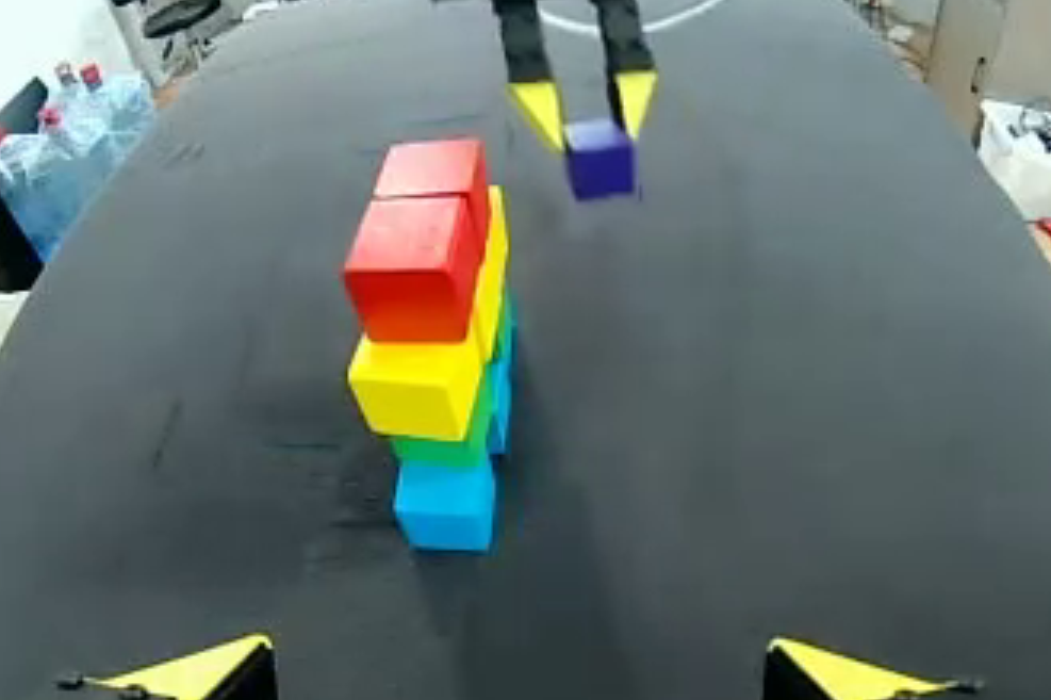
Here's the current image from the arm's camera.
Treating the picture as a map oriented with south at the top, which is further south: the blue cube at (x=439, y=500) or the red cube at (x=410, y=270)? the red cube
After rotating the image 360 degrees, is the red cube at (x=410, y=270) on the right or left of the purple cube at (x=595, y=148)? left
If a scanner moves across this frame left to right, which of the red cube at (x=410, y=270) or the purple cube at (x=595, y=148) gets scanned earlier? the red cube
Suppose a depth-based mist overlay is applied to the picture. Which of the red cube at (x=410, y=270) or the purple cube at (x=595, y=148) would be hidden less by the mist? the red cube
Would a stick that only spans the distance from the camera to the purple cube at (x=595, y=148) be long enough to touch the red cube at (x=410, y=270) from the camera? yes
